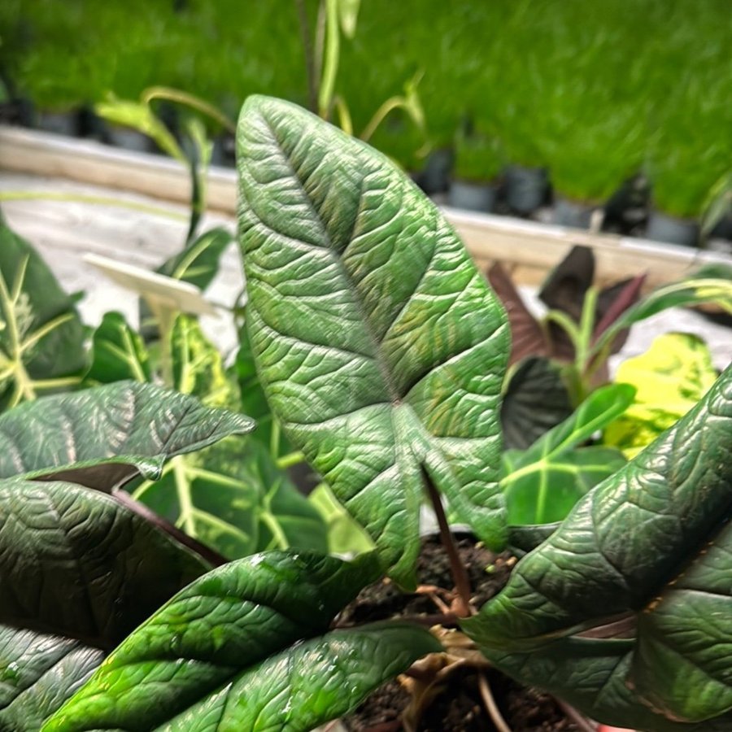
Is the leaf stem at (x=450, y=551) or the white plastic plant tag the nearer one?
the leaf stem
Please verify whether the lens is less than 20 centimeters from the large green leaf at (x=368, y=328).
no
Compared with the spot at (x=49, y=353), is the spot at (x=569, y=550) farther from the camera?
no
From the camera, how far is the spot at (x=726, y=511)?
28.1 centimeters
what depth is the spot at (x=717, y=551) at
28.1 centimeters
